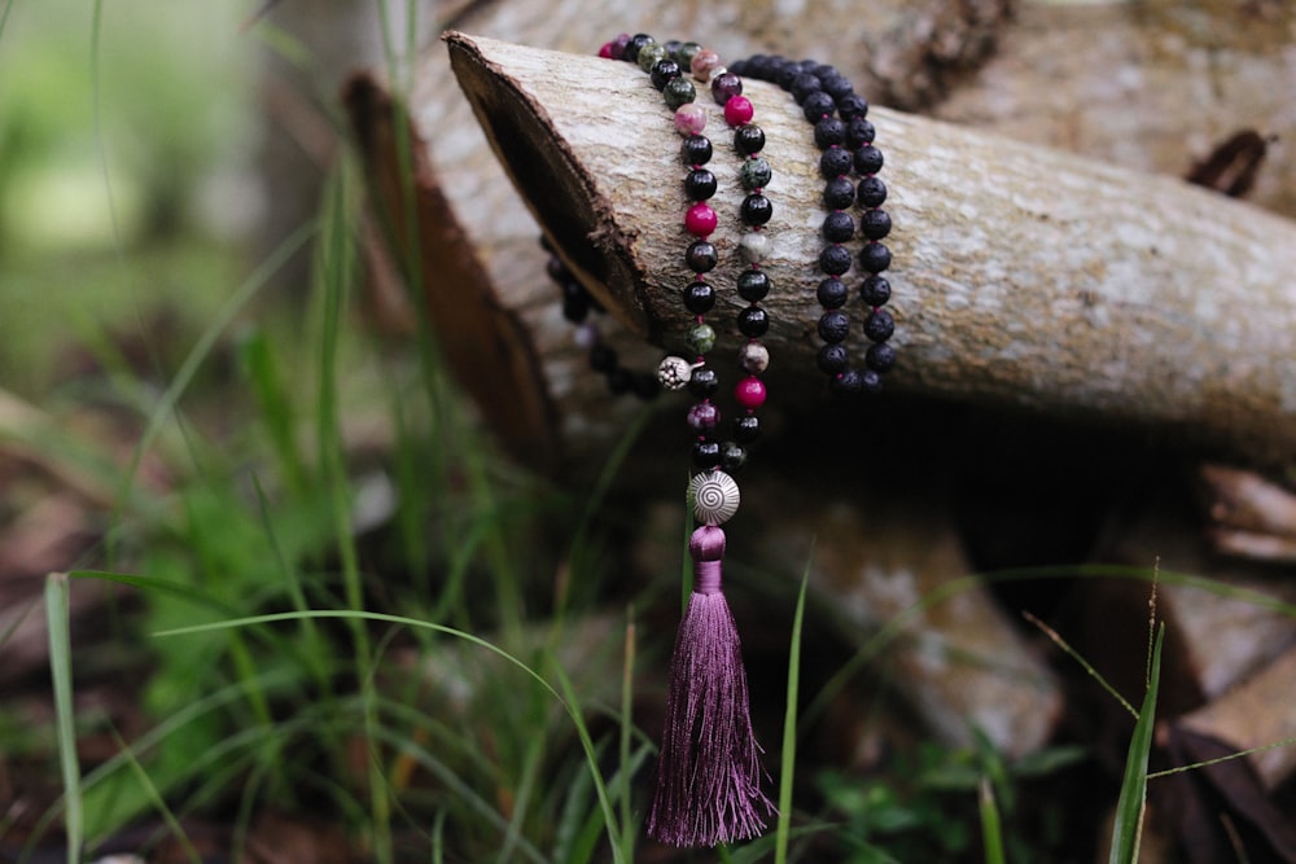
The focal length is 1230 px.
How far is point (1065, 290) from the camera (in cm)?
36.2
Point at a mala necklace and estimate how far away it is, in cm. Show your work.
Location: (710, 630)
Edge pixels: (697, 843), (775, 60)
Apparent span = √((775 - 697)² + (843 - 60)²) = 787 px
True span ≈ 20.5 cm
Distance from the camera = focal length · true span / apparent span = 1230 · 20.5 / 787 = 32.0 cm
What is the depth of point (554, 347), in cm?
42.2
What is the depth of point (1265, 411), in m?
0.398
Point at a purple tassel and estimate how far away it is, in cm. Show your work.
Location: (708, 722)
Edge pixels: (708, 525), (708, 843)
Apparent span = 843 - 525 = 318 px
True span ≈ 8.2 cm
Distance from the camera = focal length · true span / apparent span = 1230 · 8.2 / 318 = 31.7 cm
